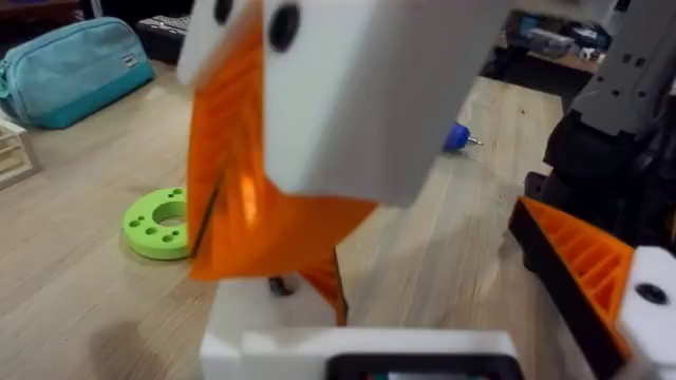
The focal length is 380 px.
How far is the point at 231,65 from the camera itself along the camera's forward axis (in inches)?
4.83

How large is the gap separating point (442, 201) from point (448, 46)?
1.391ft

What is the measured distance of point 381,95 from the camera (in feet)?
0.237

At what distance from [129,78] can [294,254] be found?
2.016ft

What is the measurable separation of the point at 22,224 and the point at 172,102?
287mm

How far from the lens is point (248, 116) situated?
10.5 centimetres

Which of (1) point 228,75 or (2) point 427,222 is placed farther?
(2) point 427,222

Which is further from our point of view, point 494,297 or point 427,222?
point 427,222

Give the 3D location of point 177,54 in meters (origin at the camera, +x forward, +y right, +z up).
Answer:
(0.686, -0.280, 0.249)

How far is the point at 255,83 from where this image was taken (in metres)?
0.109

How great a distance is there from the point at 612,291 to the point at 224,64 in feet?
0.412

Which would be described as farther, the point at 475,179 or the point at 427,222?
the point at 475,179

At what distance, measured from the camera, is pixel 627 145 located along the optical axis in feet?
1.095

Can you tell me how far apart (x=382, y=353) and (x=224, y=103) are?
9.0cm

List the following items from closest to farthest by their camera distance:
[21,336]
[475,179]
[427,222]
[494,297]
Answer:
[21,336] → [494,297] → [427,222] → [475,179]

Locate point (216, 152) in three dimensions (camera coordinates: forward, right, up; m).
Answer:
(0.130, -0.040, 0.014)

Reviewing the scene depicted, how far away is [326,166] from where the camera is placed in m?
0.074

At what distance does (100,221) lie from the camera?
383mm

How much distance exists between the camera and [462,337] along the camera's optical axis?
0.314 feet

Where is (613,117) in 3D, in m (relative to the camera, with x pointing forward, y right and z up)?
(0.327, 0.237, 0.065)

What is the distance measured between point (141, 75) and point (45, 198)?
0.296 meters

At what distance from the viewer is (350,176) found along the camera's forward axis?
0.257ft

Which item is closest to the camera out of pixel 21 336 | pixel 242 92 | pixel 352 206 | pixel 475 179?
pixel 352 206
